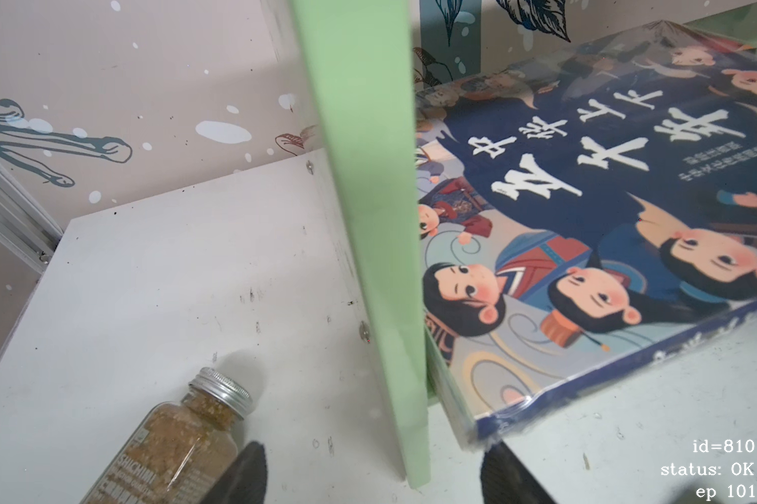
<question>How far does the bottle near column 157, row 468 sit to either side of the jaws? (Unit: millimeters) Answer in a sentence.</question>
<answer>To line the gripper up with the bottle near column 157, row 468, it needs to move 116 millimetres left.</answer>
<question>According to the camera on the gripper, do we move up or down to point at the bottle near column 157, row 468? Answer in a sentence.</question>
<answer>Going by the hand-eye camera, the hand must shift toward the bottle near column 157, row 468 down.</answer>
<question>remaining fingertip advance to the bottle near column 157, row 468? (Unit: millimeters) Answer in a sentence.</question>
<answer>The remaining forward travel before the fingers are even with the bottle near column 157, row 468 is 59 millimetres.</answer>
